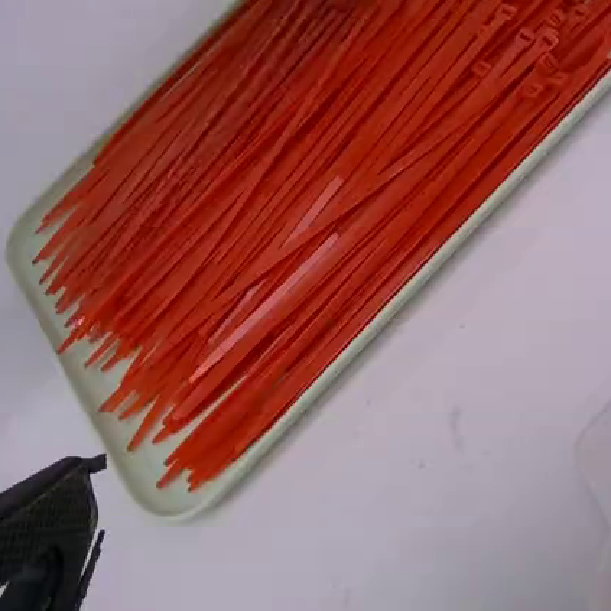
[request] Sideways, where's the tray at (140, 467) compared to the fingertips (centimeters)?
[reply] Roughly 11.4 centimeters left.
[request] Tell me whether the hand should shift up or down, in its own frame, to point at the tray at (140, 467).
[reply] Move the gripper down.
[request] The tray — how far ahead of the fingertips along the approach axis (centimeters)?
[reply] Approx. 14.2 centimeters.
